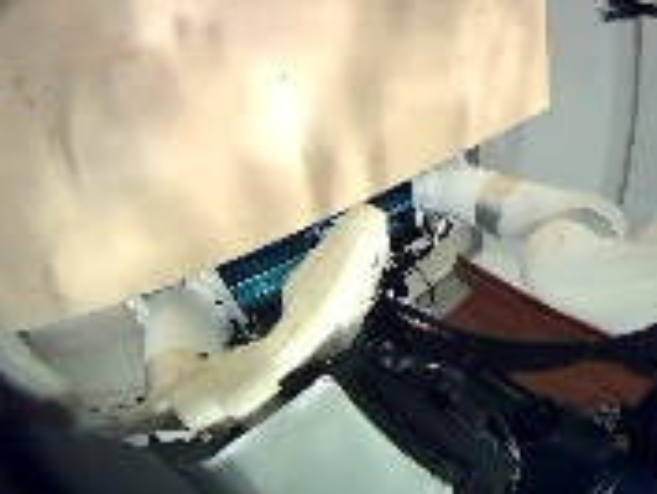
Between the surface at (399, 113) and the surface at (499, 306), how much farther out is the latter, in mm?
approx. 1211 mm
So how far is the surface at (395, 31) from the surface at (235, 68), in mm?
approx. 198 mm
Nearer to camera: the surface at (395, 31), or the surface at (588, 76)?
the surface at (395, 31)
